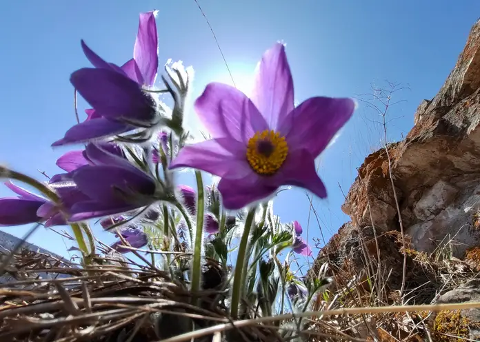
How far is the green flower stem at (198, 238) from where the picture was taken? Reply in plain English.
Looks like 0.179 m.
Looking at this photo, what's the depth of the purple flower at (264, 134)? Reply in plain English.
Estimated at 0.187 m.
Can you estimate how far the green flower stem at (198, 238) is from the flower petal at (113, 94)? Reply in plain English.
0.055 m
From the camera, how far is the yellow stamen center? Reply in plain English.
That's 0.181 m.
